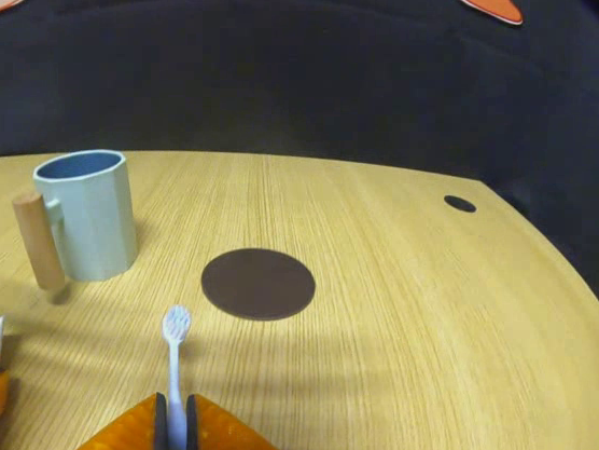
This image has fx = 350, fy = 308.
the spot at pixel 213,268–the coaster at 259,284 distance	4.3 cm
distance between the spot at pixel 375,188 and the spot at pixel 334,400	36.2 cm
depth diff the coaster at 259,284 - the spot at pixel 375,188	-22.1 cm
